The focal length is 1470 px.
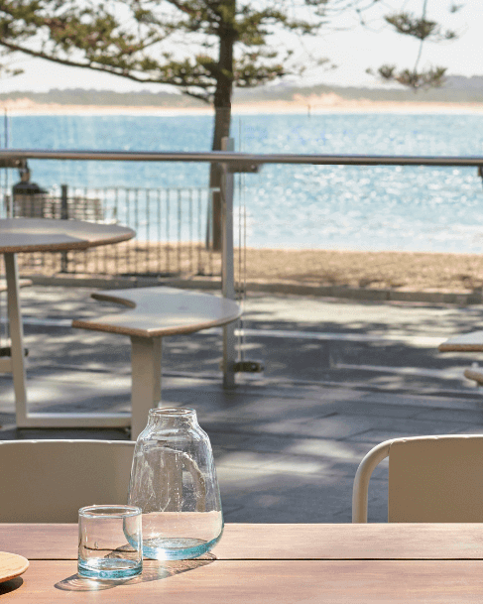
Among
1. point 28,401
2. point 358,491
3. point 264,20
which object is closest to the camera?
point 358,491

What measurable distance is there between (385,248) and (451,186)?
269 cm

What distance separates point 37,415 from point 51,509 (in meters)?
3.37

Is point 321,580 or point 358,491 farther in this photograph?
point 358,491

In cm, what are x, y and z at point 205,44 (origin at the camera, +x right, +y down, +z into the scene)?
(-43, -306, 1725)

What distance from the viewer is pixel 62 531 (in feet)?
6.11

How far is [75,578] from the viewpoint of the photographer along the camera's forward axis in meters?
1.66

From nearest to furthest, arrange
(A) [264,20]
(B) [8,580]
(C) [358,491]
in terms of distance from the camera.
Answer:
1. (B) [8,580]
2. (C) [358,491]
3. (A) [264,20]

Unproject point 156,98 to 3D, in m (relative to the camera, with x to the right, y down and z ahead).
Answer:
(-1.23, -2.92, 21.02)

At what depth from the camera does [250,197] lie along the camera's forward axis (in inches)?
255

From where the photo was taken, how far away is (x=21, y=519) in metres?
2.16

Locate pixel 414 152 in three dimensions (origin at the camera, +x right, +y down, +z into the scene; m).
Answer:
(0.80, -0.69, 6.71)

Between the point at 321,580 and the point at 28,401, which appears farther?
the point at 28,401

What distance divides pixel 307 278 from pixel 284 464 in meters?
2.76

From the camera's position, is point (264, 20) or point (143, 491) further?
point (264, 20)

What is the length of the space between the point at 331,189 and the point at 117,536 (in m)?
6.82

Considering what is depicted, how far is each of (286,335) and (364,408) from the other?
987mm

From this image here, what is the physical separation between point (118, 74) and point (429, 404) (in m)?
12.7

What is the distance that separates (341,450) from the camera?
5075 millimetres

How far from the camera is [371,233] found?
10285 mm

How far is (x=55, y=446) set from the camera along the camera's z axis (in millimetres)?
2149

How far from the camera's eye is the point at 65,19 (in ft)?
57.4

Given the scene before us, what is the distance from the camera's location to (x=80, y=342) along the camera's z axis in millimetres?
7395
